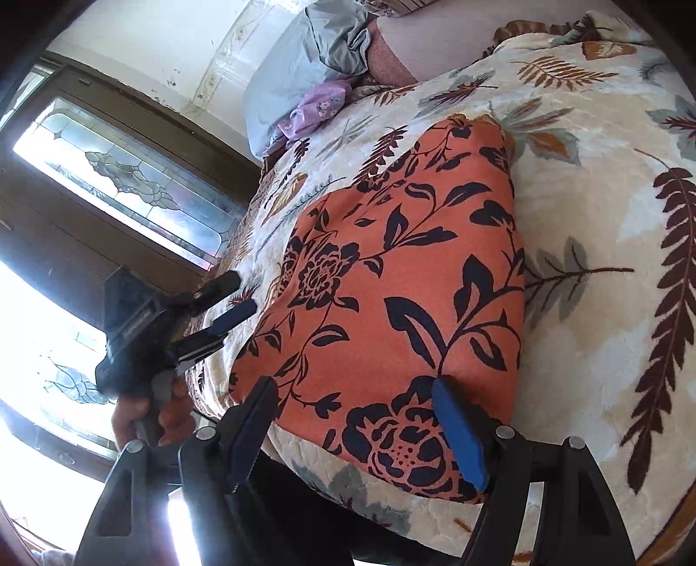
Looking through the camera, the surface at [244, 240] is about 64.2 cm away.
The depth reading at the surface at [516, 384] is 10.7 cm.
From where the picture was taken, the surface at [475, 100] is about 25.7 cm away.
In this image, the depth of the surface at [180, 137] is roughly 87.1 cm.
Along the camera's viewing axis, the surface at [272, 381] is 10.8 cm out.
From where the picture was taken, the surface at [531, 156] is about 17.7 cm away.
